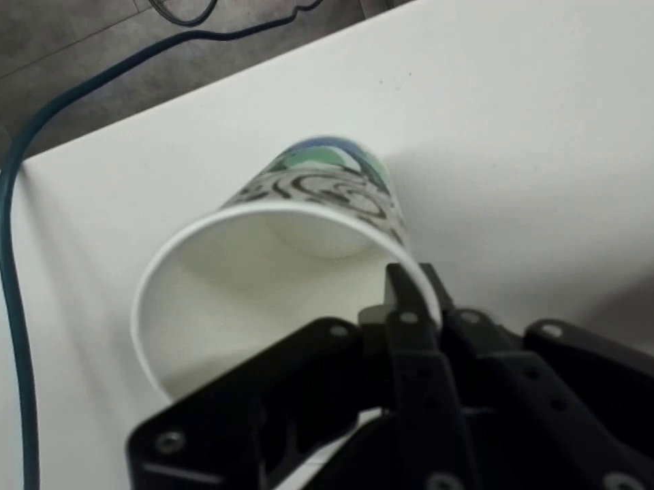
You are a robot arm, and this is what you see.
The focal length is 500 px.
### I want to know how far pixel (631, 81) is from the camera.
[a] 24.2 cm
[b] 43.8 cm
[a] 24.2 cm

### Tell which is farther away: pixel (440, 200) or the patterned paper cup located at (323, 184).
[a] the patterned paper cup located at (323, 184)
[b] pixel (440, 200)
[b] pixel (440, 200)

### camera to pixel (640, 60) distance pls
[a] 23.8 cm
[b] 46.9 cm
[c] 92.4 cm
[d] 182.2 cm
[a] 23.8 cm

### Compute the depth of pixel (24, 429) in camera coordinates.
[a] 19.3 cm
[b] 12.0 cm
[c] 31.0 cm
[c] 31.0 cm

